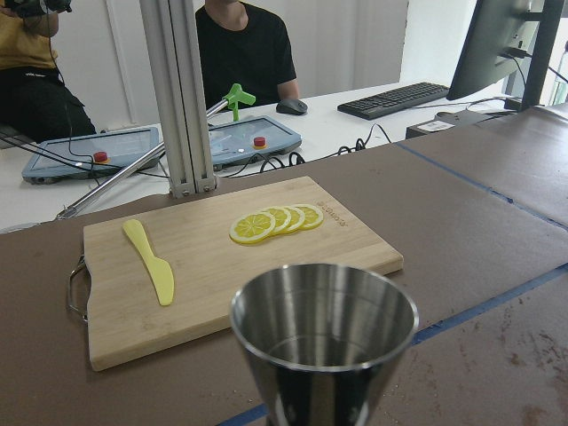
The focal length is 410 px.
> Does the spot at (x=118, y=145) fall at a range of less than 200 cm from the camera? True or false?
true
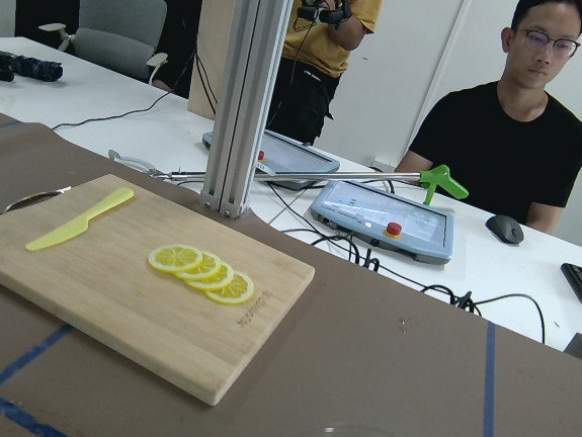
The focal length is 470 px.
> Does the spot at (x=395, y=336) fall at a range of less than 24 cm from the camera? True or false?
false
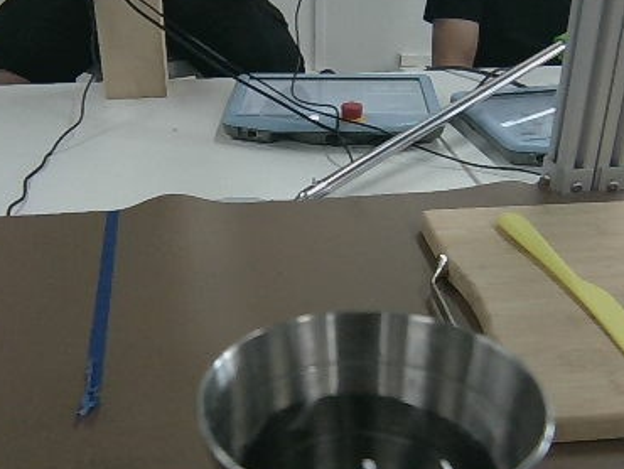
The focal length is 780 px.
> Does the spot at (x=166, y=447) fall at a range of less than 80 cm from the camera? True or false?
true
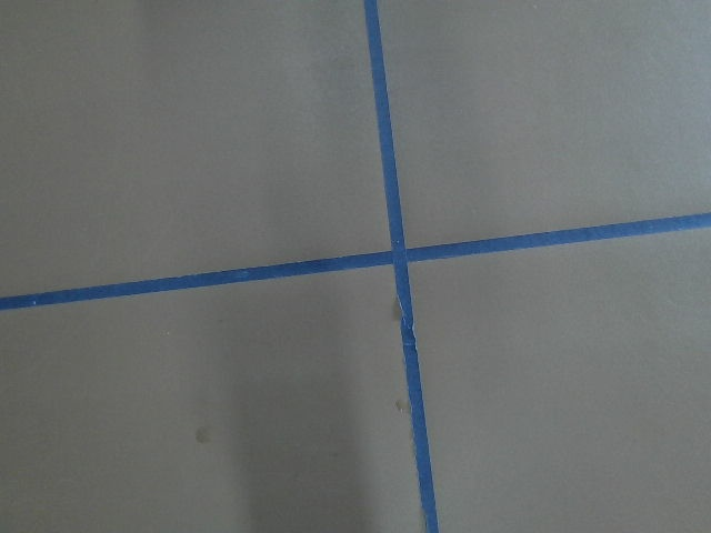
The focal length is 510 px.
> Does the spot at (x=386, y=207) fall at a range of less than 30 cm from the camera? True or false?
false
